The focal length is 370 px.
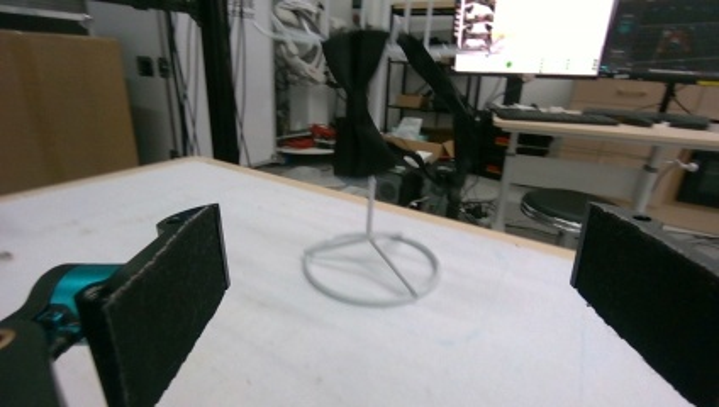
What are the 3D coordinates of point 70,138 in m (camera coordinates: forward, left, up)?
(1.701, 1.344, 0.301)

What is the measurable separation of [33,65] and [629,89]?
2.885m

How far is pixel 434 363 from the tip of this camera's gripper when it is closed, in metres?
0.182

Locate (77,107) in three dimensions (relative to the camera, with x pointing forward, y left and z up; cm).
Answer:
(169.2, 130.5, 44.1)

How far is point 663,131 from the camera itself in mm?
1269

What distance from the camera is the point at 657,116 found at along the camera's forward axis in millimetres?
1432

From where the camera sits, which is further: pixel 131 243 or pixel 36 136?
pixel 36 136

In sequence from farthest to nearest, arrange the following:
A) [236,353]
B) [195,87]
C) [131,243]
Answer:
1. [195,87]
2. [131,243]
3. [236,353]

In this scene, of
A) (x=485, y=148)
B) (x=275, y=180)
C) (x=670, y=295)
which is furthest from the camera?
(x=485, y=148)

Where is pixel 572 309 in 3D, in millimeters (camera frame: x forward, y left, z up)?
(318, -185, -93)

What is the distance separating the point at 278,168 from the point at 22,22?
161.3 centimetres

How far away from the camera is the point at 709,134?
4.159ft

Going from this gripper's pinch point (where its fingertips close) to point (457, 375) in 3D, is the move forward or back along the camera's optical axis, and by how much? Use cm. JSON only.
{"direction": "forward", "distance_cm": 13.4}

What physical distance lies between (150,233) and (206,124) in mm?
1280

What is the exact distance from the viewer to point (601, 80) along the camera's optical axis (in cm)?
206.6

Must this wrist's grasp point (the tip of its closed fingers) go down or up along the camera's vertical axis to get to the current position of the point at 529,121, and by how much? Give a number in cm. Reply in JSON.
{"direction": "up", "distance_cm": 30.8}

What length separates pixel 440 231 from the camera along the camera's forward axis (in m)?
0.453

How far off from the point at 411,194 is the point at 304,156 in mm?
1521

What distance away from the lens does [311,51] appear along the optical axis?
287.2 centimetres

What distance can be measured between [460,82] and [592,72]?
1.638 meters

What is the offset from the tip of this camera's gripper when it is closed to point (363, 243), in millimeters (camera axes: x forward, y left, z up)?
(305, 4, -39)

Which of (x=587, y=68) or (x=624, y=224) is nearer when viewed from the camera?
(x=624, y=224)

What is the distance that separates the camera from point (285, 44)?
2.696 metres

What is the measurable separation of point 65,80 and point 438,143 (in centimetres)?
221.2

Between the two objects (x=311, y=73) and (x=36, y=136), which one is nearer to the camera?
(x=36, y=136)

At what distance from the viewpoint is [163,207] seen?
0.492m

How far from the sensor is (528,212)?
3.891 ft
